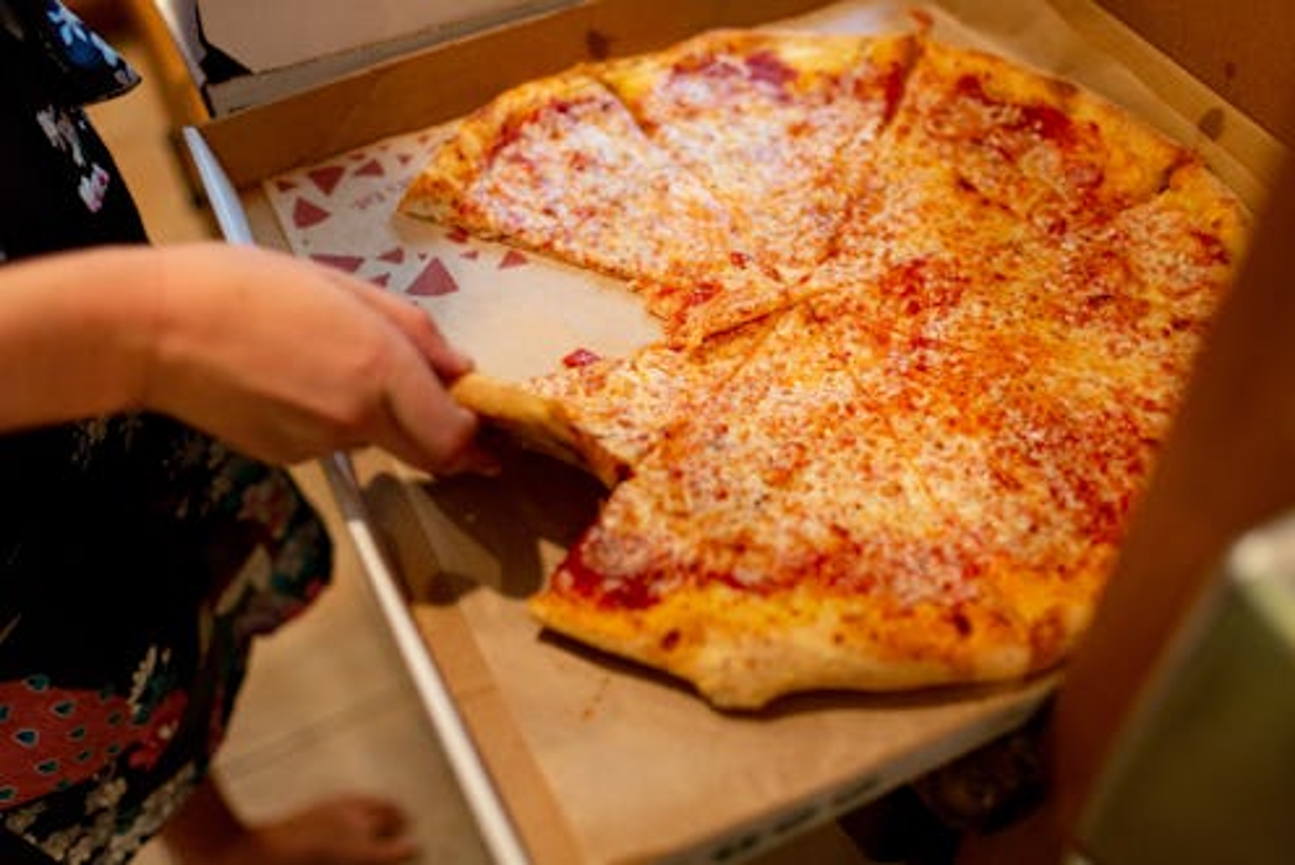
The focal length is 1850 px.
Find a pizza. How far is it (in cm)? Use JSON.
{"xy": [849, 351], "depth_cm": 85.9}
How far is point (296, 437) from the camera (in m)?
0.671
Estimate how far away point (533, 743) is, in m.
0.727
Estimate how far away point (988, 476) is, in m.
0.790
